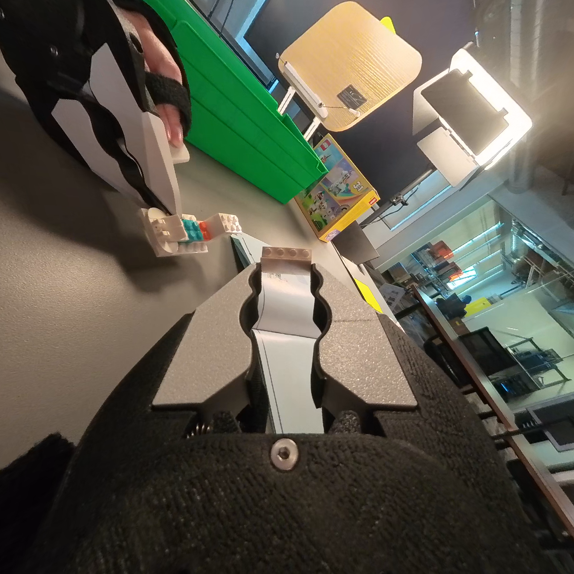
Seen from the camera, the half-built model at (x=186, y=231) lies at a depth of 174 mm.
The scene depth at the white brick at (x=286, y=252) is 149 mm.
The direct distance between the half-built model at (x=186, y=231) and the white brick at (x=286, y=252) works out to 78 mm.
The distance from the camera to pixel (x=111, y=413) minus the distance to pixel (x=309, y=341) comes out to -192 mm.
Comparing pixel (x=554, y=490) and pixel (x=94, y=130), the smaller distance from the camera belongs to pixel (x=94, y=130).
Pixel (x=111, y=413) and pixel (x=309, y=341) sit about 206 mm from each other.
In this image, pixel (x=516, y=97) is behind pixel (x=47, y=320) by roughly 331 mm.
